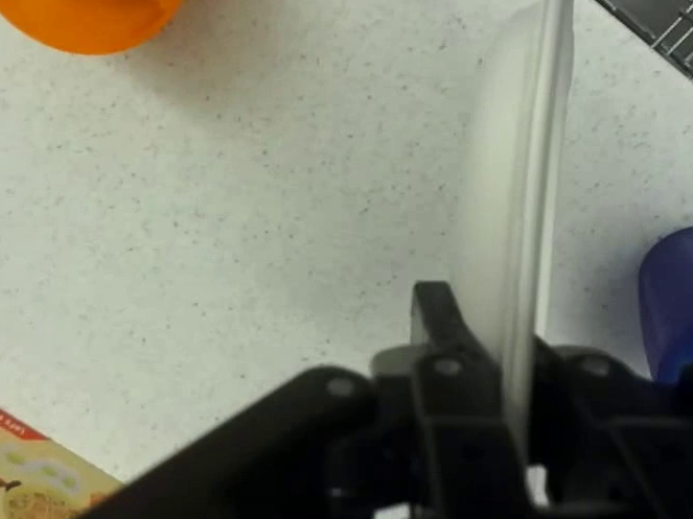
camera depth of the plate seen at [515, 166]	5.9 inches
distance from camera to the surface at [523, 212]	5.6 inches
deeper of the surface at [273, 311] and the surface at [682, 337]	the surface at [273, 311]
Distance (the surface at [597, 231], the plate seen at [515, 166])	9.0 inches
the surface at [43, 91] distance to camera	13.5 inches
